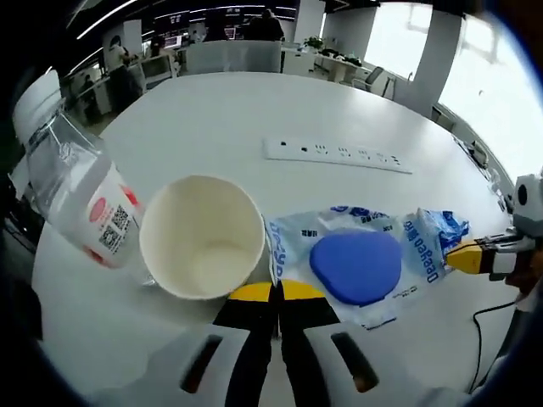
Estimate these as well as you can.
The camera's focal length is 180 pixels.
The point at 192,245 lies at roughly 12.7 cm from the camera.
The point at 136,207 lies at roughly 8.7 cm from the camera.
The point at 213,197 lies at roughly 11.1 cm from the camera.
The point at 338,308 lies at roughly 12.3 cm from the camera.
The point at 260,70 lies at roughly 67.3 cm from the camera.
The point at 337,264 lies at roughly 14.3 cm from the camera.
